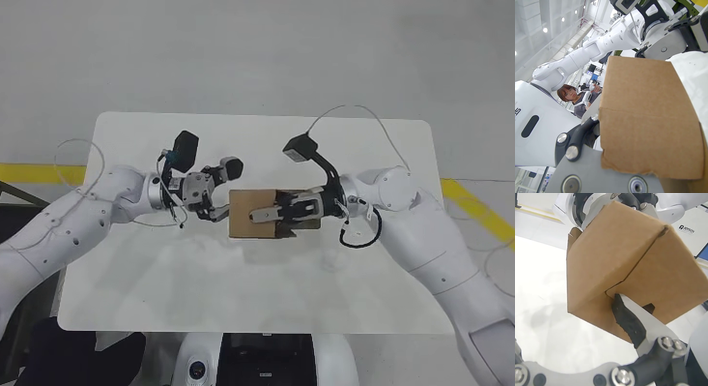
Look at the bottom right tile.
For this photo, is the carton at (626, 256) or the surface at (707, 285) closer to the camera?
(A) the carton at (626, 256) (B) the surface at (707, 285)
A
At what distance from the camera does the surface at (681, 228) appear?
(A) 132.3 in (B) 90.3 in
A
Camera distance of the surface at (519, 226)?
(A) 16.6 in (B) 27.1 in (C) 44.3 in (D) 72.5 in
D
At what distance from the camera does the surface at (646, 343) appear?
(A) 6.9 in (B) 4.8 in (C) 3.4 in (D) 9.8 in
C
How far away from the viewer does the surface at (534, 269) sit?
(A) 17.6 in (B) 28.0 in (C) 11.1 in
A
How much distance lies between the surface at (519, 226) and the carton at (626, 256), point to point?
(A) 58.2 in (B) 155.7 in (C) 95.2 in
C
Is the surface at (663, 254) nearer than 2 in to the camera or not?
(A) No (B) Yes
A
